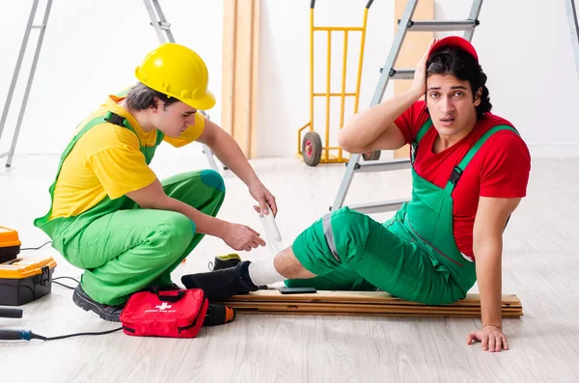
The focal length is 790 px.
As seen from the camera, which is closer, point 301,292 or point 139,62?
point 301,292

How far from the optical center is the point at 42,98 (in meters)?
6.62

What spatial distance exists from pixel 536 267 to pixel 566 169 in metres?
2.82

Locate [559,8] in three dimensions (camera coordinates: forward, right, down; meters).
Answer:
(6.47, 2.21, -1.50)

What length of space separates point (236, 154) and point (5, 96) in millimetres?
4030

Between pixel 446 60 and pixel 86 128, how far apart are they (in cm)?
125

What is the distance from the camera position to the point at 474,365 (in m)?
2.41

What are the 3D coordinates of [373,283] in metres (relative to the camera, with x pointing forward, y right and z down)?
(2.72, 0.29, 0.32)

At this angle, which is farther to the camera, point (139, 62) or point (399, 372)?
point (139, 62)

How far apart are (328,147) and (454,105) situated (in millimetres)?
3882

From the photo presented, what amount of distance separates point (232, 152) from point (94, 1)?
3.86 m

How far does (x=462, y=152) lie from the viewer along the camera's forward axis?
2.57m

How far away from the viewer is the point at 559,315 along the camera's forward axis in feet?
9.47

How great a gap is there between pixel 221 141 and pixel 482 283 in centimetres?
123

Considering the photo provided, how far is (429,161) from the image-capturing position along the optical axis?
265cm

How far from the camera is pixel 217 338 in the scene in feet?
8.61

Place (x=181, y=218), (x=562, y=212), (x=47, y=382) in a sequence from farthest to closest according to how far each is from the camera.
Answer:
(x=562, y=212), (x=181, y=218), (x=47, y=382)

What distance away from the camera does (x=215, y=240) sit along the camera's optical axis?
3.94 meters

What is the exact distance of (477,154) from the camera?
2.52 metres

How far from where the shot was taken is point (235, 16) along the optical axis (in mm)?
6609

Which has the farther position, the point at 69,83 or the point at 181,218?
the point at 69,83

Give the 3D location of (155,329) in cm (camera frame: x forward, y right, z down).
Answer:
(261, -44, 46)

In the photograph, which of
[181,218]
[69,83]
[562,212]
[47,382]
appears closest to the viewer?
[47,382]
